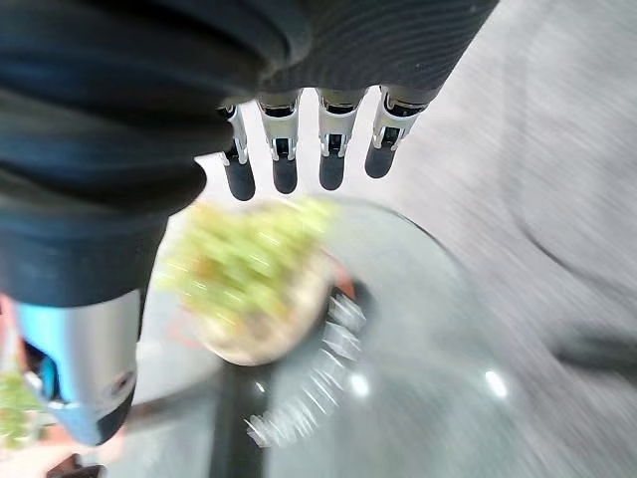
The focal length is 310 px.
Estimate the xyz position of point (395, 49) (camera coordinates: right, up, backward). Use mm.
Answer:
(22, 50, -75)

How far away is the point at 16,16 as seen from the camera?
0.039 m

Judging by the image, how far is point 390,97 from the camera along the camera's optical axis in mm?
105

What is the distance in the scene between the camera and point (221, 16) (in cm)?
4.9

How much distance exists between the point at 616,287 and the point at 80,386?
0.741 meters

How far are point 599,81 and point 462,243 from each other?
421mm

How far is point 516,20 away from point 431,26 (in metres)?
0.951

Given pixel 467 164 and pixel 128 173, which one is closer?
pixel 128 173

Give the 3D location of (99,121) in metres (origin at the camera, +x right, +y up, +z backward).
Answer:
(-0.027, 0.018, -0.042)

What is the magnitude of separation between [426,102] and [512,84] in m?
0.797

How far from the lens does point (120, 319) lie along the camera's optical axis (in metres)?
0.060

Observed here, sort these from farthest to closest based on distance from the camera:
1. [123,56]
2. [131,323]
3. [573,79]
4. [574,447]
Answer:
[573,79]
[574,447]
[131,323]
[123,56]

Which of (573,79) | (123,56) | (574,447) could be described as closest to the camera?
(123,56)

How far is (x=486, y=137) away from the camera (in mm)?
695

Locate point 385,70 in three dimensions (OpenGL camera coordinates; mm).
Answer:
(22, 49, -82)

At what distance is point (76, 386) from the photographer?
60 millimetres

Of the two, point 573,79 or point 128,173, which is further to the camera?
point 573,79

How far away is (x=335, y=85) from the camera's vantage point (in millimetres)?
84

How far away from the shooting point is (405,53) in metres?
0.078

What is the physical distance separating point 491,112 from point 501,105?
0.023 meters

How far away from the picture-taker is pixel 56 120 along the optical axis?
0.129 feet

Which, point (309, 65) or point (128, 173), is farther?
point (309, 65)

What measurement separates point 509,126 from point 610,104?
6.85 inches
